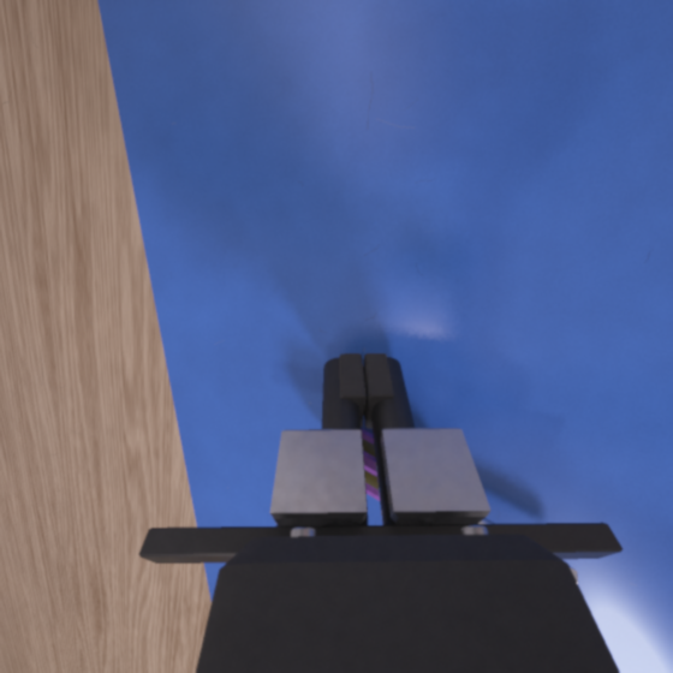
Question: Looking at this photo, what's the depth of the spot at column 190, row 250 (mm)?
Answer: 134mm.

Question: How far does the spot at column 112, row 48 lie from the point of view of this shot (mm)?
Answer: Approximately 122mm.

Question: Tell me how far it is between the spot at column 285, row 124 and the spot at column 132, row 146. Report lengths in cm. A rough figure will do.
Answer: 8cm

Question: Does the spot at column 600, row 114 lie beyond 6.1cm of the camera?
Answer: yep

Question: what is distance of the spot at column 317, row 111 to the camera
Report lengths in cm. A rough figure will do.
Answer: Its depth is about 10cm.

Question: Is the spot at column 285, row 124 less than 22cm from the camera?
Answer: yep

